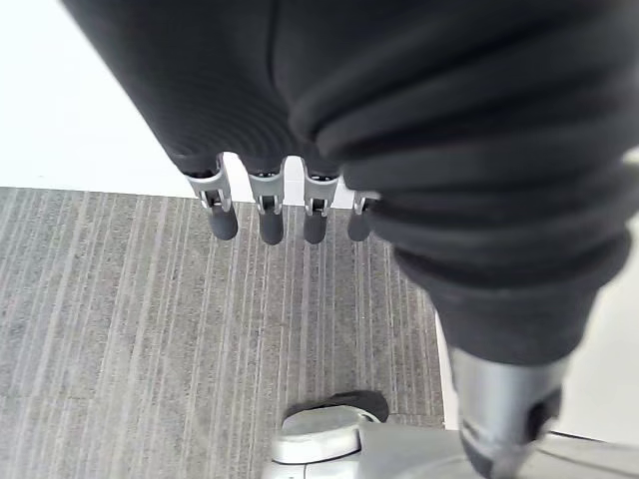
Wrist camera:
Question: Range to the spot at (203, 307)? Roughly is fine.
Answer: 0.57 metres.

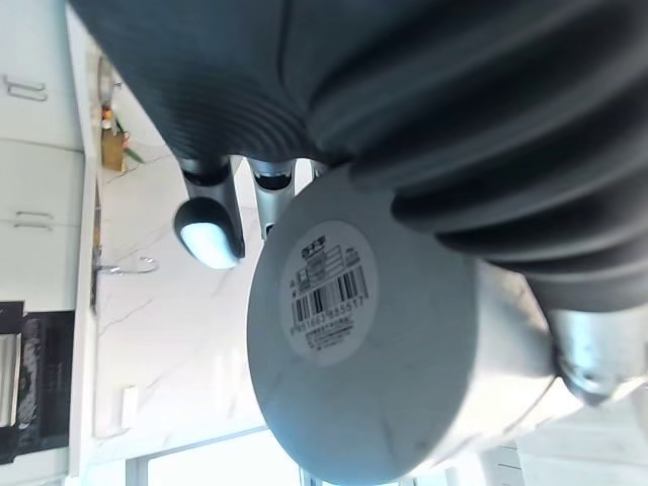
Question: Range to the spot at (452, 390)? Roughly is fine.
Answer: 0.06 metres.

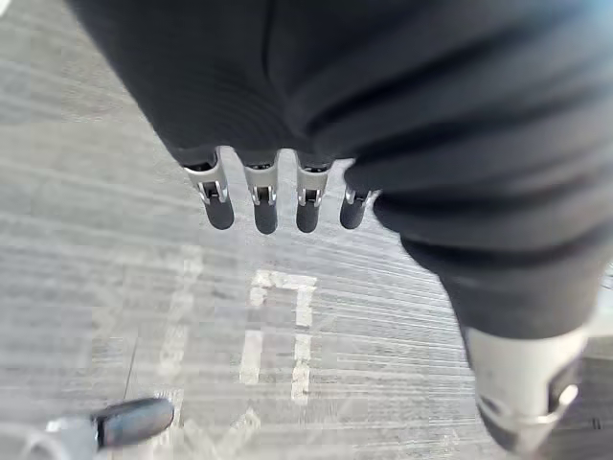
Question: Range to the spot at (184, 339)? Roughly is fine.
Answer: 0.60 metres.

